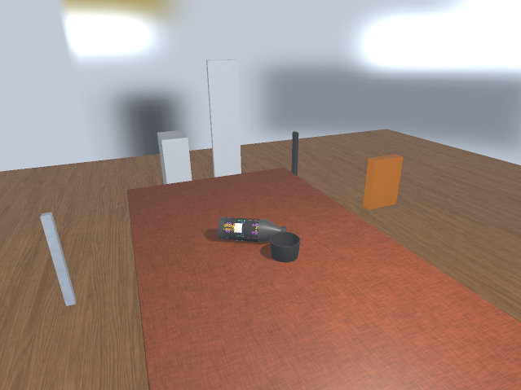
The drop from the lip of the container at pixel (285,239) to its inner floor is 3.8 cm.
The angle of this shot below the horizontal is 23°.
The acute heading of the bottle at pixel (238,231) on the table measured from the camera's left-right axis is 8°.
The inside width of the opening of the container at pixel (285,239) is 7.2 cm.
